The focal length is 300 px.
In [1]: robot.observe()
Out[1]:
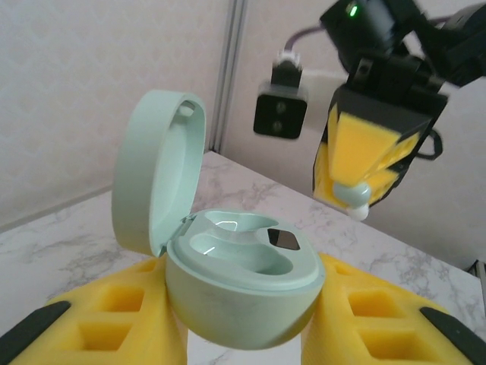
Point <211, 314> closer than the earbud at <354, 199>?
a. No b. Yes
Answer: b.
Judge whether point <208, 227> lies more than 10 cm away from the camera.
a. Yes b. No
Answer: b.
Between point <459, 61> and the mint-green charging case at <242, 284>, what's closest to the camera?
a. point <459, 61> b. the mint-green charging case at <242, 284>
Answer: b.
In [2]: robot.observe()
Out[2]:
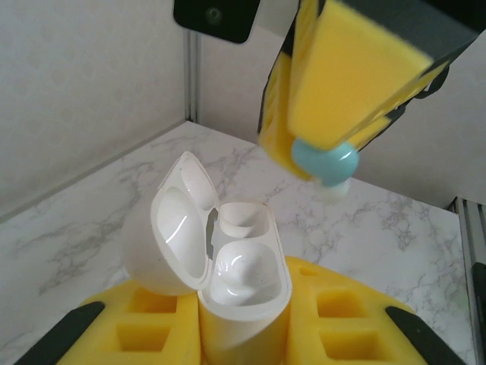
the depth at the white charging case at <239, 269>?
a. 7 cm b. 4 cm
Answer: a.
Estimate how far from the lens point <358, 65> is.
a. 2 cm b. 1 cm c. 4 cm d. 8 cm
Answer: d.
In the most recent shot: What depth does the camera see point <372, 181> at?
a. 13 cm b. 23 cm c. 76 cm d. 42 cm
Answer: c.
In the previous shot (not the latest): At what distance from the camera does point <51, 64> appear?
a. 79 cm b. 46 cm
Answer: b.
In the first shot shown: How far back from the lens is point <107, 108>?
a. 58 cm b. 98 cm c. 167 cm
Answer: a.
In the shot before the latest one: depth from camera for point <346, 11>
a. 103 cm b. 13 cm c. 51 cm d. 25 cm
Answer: d.
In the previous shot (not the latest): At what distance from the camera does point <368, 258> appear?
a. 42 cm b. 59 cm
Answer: b.
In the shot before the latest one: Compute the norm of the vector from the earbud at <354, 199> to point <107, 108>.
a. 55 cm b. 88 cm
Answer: a.
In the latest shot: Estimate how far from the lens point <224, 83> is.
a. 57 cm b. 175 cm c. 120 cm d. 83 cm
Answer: d.
